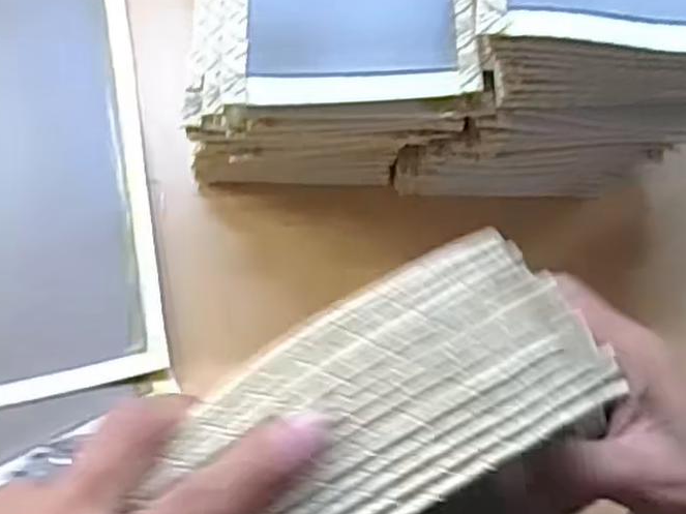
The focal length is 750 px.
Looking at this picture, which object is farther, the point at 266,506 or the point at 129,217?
the point at 129,217

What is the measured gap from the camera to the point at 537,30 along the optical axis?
10.46 inches

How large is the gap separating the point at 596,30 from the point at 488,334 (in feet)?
0.41

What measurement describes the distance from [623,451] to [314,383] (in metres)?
0.10

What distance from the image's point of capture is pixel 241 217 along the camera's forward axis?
1.378 feet

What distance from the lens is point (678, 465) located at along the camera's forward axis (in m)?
0.25

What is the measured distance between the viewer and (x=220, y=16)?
0.32 m

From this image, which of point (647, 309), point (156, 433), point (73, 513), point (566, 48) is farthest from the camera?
point (647, 309)

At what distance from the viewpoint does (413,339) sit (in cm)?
23.1

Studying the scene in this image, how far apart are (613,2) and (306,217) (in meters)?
0.21

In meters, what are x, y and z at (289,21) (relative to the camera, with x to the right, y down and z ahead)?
(-0.024, -0.104, 0.319)

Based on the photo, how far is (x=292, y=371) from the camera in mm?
235

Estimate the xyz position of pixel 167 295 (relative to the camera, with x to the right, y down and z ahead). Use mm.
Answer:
(-94, 19, 401)

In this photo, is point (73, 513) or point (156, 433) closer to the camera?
point (73, 513)

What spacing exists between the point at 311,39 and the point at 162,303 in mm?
165

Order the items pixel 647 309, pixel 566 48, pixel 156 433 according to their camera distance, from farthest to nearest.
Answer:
pixel 647 309 > pixel 566 48 > pixel 156 433

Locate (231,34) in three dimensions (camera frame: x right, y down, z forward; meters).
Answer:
(-0.049, -0.097, 0.314)

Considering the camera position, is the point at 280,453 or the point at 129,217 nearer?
the point at 280,453

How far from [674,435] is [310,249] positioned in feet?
0.74

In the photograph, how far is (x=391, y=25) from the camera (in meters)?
0.32

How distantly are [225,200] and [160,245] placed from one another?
43 mm

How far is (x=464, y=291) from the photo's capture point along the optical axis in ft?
0.76

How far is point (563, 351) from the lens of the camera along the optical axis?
22.3cm
